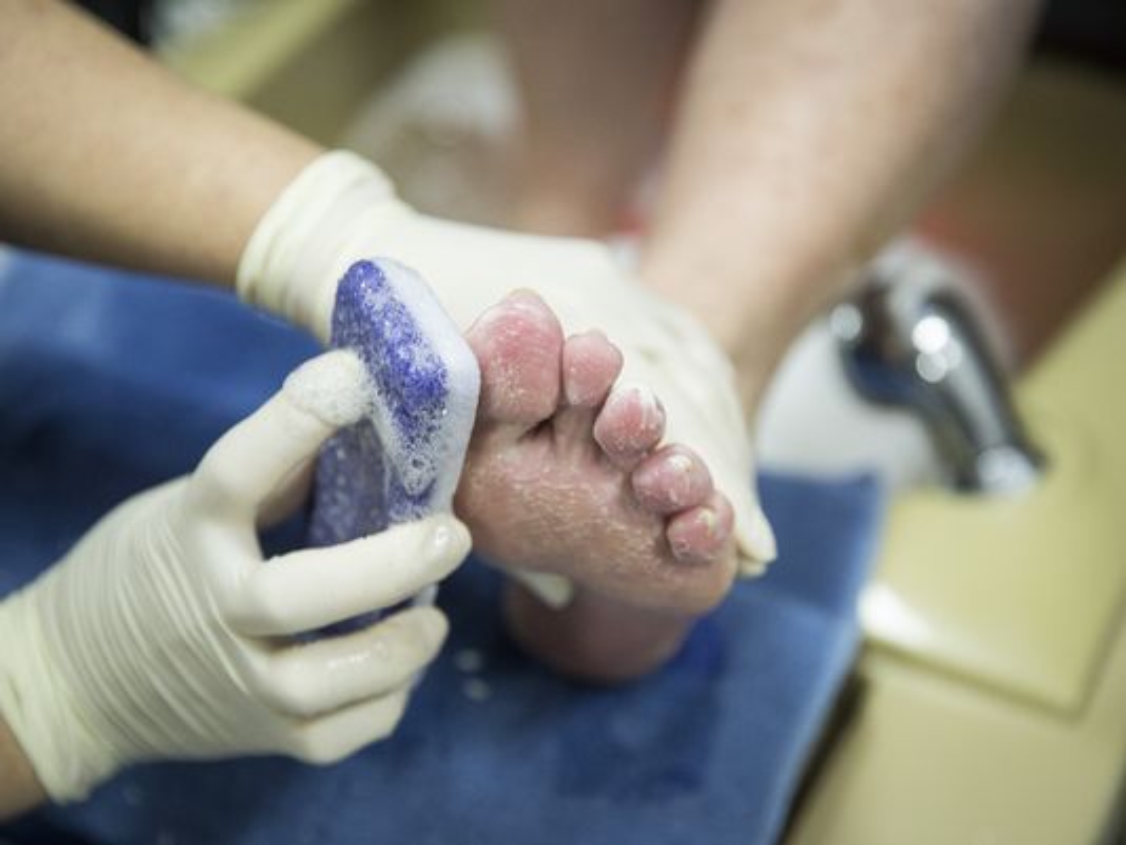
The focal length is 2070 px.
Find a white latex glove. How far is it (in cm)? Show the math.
Position in the image: (492, 270)
Opposite edges: (281, 199), (745, 422)
Apparent span = sqrt((745 - 281)^2 + (422 - 199)^2) = 515 px
Real span: about 17.8 cm
Depth = focal length * real span / apparent span = 2070 * 17.8 / 515 = 71.5 cm
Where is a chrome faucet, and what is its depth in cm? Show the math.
Position in the image: (935, 369)
Opposite edges: (867, 270), (1019, 492)
Apparent span = sqrt((1019 - 867)^2 + (492 - 270)^2) = 269 px
Real span: about 12.1 cm
Depth = focal length * real span / apparent span = 2070 * 12.1 / 269 = 93.1 cm
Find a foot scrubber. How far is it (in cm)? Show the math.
Position in the image: (401, 407)
Opposite edges: (380, 529), (410, 272)
Apparent span = sqrt((410 - 380)^2 + (529 - 272)^2) = 259 px
Real span: about 7.8 cm
Depth = focal length * real span / apparent span = 2070 * 7.8 / 259 = 62.3 cm
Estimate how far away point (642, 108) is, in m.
1.149
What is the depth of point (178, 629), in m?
0.663
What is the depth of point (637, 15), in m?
1.091
